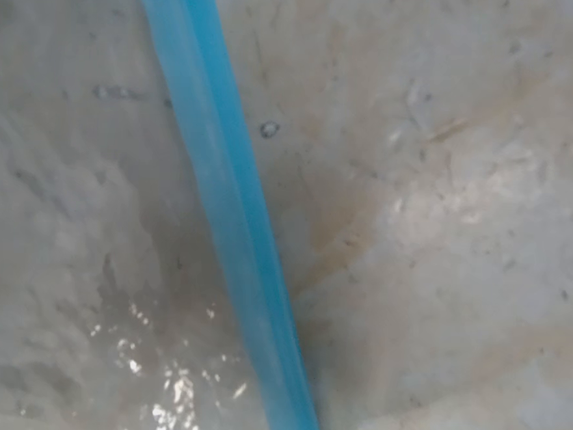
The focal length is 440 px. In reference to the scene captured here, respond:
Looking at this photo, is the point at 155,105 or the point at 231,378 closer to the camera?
the point at 155,105

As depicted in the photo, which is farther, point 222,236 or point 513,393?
point 513,393

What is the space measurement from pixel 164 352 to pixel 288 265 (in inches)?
1.33

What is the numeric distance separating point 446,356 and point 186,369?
58mm

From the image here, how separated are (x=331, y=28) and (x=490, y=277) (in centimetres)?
5.7

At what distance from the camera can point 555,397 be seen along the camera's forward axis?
11.1 centimetres

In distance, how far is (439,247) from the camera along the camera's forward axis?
0.094m

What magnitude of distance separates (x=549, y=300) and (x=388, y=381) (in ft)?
0.120

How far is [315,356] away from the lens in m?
0.099

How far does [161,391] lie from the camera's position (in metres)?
0.098

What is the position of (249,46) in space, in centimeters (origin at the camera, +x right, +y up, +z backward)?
(-0.7, 2.7, -7.6)

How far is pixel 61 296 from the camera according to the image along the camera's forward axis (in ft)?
0.286

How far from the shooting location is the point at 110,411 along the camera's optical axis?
0.098m

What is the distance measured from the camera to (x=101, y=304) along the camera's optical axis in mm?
89

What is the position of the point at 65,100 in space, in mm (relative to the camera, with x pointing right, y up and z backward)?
(-41, 20, -74)

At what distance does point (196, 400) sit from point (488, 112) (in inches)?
3.24

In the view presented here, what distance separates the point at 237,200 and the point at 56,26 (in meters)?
0.044

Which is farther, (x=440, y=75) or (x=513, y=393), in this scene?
(x=513, y=393)

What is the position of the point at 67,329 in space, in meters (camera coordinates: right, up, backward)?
(-0.049, -0.024, -0.090)

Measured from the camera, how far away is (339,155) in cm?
8.4

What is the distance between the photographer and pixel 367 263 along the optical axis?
0.093 meters
